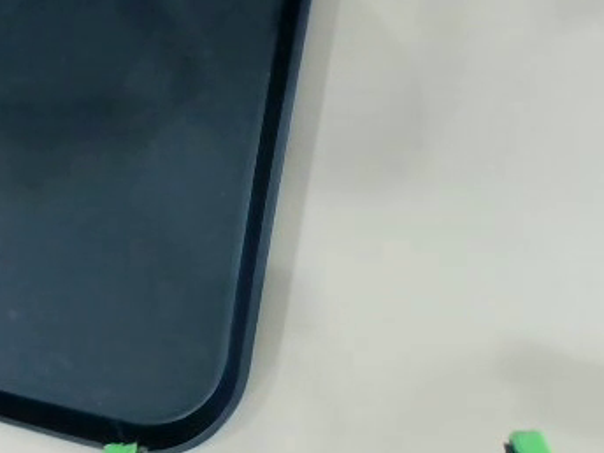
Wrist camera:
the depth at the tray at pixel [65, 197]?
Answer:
31.2 centimeters from the camera.
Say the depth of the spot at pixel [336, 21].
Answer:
Approximately 29.7 centimeters.
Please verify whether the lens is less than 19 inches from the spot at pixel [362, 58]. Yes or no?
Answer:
Yes
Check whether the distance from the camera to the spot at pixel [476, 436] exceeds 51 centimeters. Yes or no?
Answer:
No
